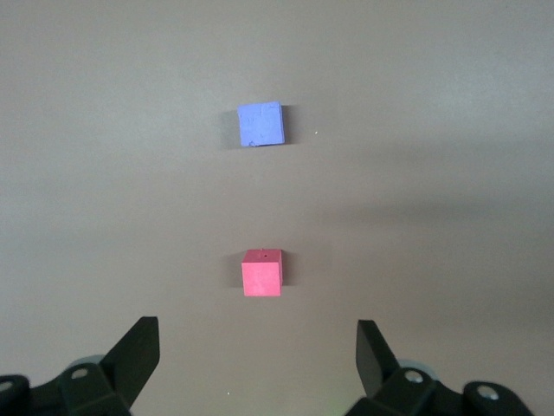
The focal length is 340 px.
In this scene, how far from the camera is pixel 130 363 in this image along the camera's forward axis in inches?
4.87

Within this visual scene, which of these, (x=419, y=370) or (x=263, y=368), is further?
(x=263, y=368)

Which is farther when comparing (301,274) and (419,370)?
(301,274)

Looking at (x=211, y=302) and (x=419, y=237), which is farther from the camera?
(x=211, y=302)

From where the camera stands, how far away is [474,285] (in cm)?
58.0

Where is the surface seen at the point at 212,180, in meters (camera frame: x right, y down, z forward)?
(-0.114, -0.053, 0.570)

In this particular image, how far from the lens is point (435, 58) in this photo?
502 millimetres

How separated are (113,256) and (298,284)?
0.34 m

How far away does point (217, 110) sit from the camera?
0.54 metres

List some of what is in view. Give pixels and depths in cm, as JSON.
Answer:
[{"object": "purple-blue cube", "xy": [260, 126], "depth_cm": 48.6}, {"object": "pinkish-red cube", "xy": [260, 274], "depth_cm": 54.2}]

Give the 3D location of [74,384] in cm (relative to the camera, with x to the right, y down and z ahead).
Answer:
(-6.5, 5.4, 10.5)

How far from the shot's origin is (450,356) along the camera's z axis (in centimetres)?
61.5

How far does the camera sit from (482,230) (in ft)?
1.83

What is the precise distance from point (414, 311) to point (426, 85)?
383 millimetres

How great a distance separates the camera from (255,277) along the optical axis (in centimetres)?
54.4

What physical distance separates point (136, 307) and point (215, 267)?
181 mm

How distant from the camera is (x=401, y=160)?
540 millimetres

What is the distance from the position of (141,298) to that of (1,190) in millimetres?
317
